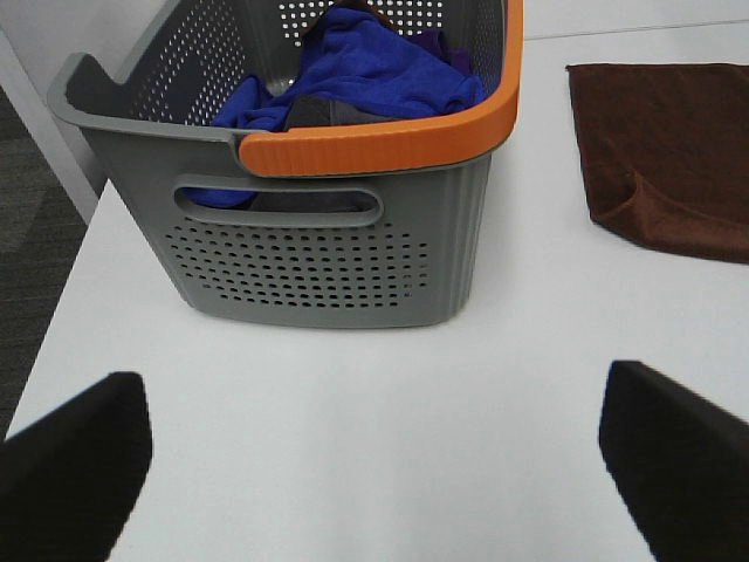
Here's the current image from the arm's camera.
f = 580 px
The gap from the gripper tips to the grey basket at (341, 256) is around twenty-five centimetres.
